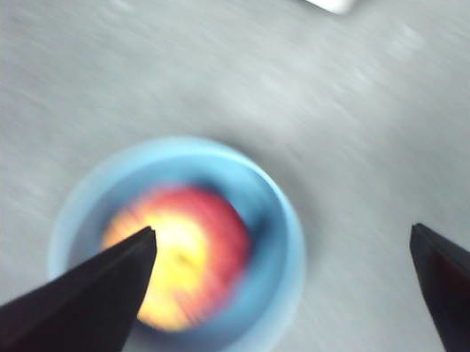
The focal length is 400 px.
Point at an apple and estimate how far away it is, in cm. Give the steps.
Position in the image: (201, 233)
Edge pixels: (151, 191), (213, 314)
Size in pixels = √((213 − 151)² + (314 − 191)²) = 138 px
Physical size ≈ 6.9 cm
Distance = focal length × physical size / size in pixels = 400 × 6.9 / 138 = 20.0 cm
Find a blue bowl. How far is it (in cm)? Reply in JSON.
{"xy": [254, 319], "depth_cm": 20.9}
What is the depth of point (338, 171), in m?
0.280
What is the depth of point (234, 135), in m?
0.277
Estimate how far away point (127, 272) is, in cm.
10.3
